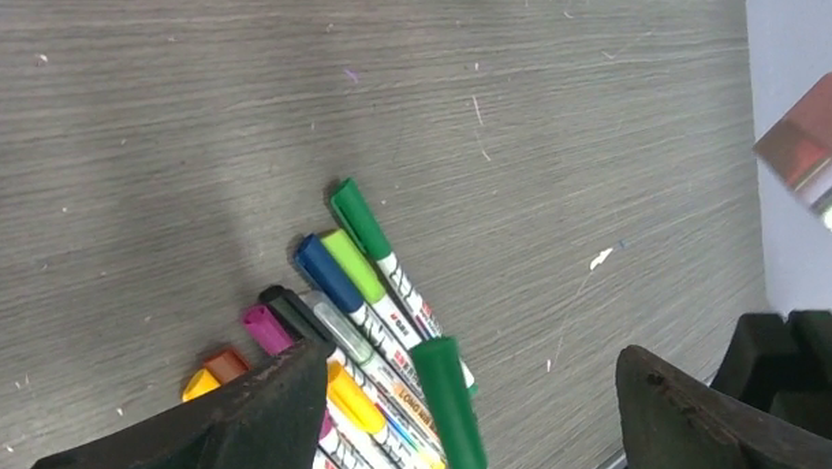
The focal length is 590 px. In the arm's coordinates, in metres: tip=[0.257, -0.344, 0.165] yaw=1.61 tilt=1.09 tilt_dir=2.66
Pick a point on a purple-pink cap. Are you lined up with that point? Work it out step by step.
Purple-pink cap: at (258, 320)
Spot straight below the gripper: (242, 324)
Error right in the picture ~ 0.005 m
Error up in the picture ~ 0.002 m
Picture right, in the arm's axes = (cos(yaw), sin(yaw)) = (cos(1.61), sin(1.61)) = (-0.039, 0.999)
Picture up, in the arm's axes = (-sin(yaw), cos(yaw)) = (-0.999, -0.039)
Move = error right * picture right + error up * picture up = 0.005 * (-0.039, 0.999) + 0.002 * (-0.999, -0.039) = (-0.002, 0.005) m
Goal = tip + move = (0.257, -0.344) + (-0.002, 0.005) = (0.255, -0.339) m
Distance to move = sqrt((-0.002)**2 + 0.005**2) = 0.005 m
Lined up (within 0.02 m)? 0.005 < 0.02, so yes
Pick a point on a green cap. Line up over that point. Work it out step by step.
Green cap: at (436, 353)
Spot straight below the gripper: (242, 324)
Error right in the picture ~ -0.009 m (measured in the arm's xy plane; from this camera angle, the point appears right of the landing spot)
Error up in the picture ~ 0.000 m
Picture right, in the arm's axes = (cos(yaw), sin(yaw)) = (cos(1.61), sin(1.61)) = (-0.039, 0.999)
Picture up, in the arm's axes = (-sin(yaw), cos(yaw)) = (-0.999, -0.039)
Move = error right * picture right + error up * picture up = -0.009 * (-0.039, 0.999) + 0.000 * (-0.999, -0.039) = (0.000, -0.009) m
Goal = tip + move = (0.257, -0.344) + (0.000, -0.009) = (0.257, -0.353) m
Distance to move = sqrt(0.000**2 + (-0.009)**2) = 0.009 m
Lined up to begin with (within 0.02 m)? 0.009 < 0.02, so yes
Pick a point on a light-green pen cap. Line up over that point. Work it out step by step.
Light-green pen cap: at (339, 245)
Spot straight below the gripper: (242, 324)
Error right in the picture ~ 0.042 m
Error up in the picture ~ 0.035 m
Picture right, in the arm's axes = (cos(yaw), sin(yaw)) = (cos(1.61), sin(1.61)) = (-0.039, 0.999)
Picture up, in the arm's axes = (-sin(yaw), cos(yaw)) = (-0.999, -0.039)
Move = error right * picture right + error up * picture up = 0.042 * (-0.039, 0.999) + 0.035 * (-0.999, -0.039) = (-0.037, 0.041) m
Goal = tip + move = (0.257, -0.344) + (-0.037, 0.041) = (0.220, -0.303) m
Distance to move = sqrt((-0.037)**2 + 0.041**2) = 0.055 m
Lined up to begin with (within 0.02 m)? 0.055 >= 0.02, so no
